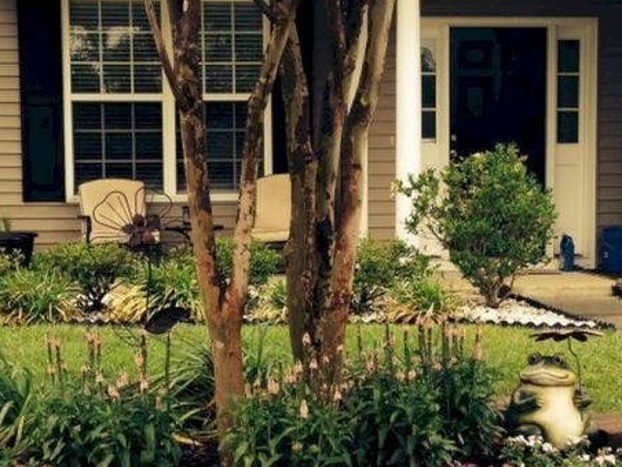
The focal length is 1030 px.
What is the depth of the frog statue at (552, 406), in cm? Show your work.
Edges: (554, 355), (554, 447)
True span: about 28.5 cm
Apparent span = 447 - 355 = 92 px
Depth = focal length * true span / apparent span = 1030 * 28.5 / 92 = 319.1 cm
